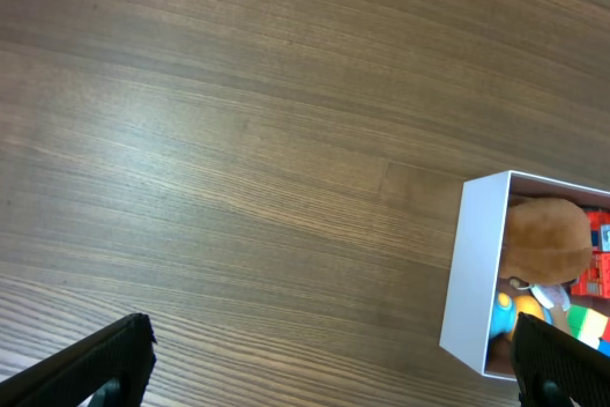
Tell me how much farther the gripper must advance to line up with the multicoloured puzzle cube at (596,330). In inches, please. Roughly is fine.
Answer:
9 in
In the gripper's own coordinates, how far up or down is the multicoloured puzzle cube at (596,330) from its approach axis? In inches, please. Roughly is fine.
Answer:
down 9 in
